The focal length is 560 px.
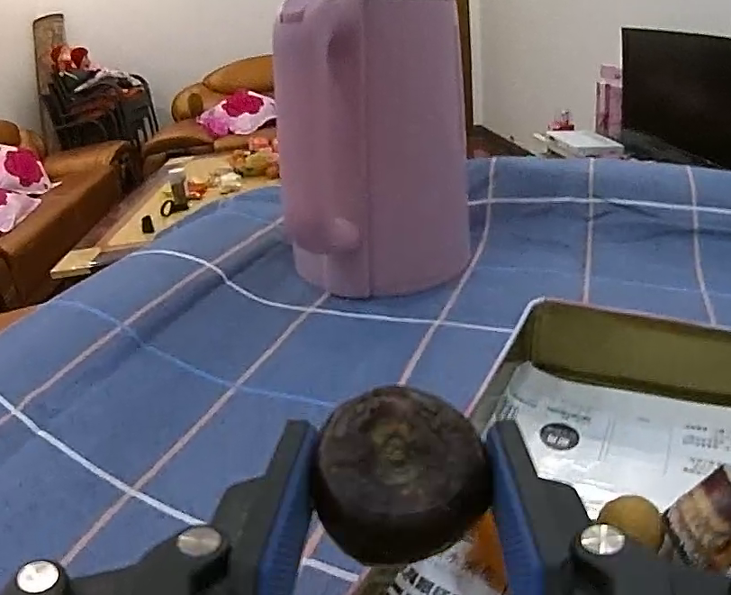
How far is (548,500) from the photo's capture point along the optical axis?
8.7cm

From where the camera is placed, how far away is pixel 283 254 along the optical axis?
0.444 metres

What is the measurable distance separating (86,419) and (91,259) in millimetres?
1391

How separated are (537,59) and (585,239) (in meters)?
3.160

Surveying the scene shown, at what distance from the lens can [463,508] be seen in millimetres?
101

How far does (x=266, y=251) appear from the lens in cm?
43.9

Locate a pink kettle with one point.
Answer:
(372,141)

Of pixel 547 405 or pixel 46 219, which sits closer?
pixel 547 405

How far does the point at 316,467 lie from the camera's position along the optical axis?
106mm

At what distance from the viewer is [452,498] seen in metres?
0.101

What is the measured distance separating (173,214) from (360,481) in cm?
176.6

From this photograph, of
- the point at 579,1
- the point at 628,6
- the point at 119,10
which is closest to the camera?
the point at 628,6

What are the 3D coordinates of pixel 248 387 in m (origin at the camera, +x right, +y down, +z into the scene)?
(-0.065, 0.049, 0.296)

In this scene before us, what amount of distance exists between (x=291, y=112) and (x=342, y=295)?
5.68 inches

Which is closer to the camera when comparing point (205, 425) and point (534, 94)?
point (205, 425)

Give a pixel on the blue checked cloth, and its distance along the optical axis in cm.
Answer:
[74, 402], 26.5 cm

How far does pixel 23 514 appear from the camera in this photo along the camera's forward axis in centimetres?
19.8

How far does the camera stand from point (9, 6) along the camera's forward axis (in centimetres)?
302.7

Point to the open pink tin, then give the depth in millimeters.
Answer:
(672, 343), 239 millimeters

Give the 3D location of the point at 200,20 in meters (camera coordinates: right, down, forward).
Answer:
(-1.292, -2.108, 3.708)
